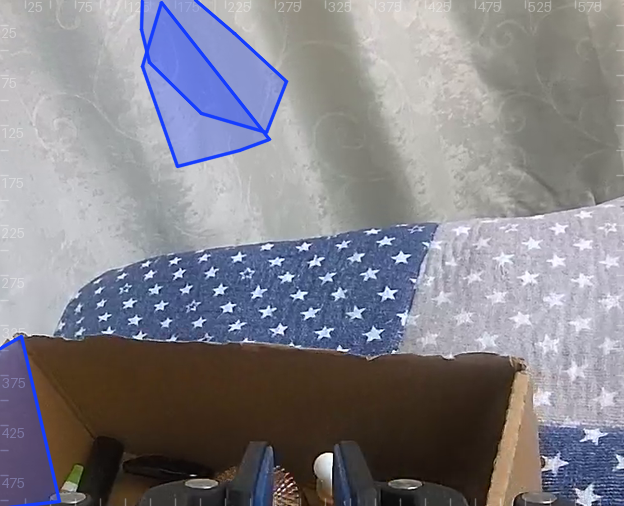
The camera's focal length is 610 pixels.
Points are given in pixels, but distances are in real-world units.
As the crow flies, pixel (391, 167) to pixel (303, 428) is 741 mm.
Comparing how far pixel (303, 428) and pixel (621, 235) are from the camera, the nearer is pixel (303, 428).
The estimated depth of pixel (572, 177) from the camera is 1024 mm.
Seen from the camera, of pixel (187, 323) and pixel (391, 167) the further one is pixel (391, 167).
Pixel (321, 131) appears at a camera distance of 933 mm.
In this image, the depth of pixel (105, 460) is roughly 365 mm.
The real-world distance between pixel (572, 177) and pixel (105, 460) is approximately 930 mm.
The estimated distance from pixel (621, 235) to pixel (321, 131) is 600 mm.
